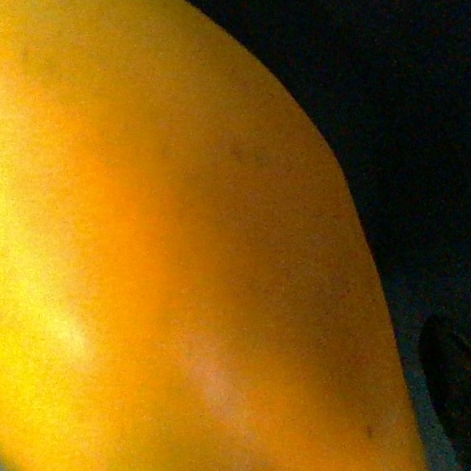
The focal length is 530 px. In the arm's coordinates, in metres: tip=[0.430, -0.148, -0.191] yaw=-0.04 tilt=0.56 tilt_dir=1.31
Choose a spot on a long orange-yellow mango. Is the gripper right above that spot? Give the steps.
Long orange-yellow mango: at (132, 256)
Where the gripper would land: (199, 329)
Gap right in the image ≈ -0.017 m
Gap up in the image ≈ 0.016 m
Image right, in the arm's axes = (cos(yaw), sin(yaw)) = (cos(-0.04), sin(-0.04)) = (0.999, -0.040)
Image up, in the arm's axes = (-sin(yaw), cos(yaw)) = (0.040, 0.999)
Move = gap right · image right + gap up · image up = -0.017 · (0.999, -0.040) + 0.016 · (0.040, 0.999) = (-0.016, 0.017) m
Target = tip + move = (0.430, -0.148) + (-0.016, 0.017) = (0.414, -0.131) m
Length of the move = √((-0.016)² + 0.017²) = 0.023 m
Lined up (within 0.02 m)? 0.023 ≥ 0.02, so no
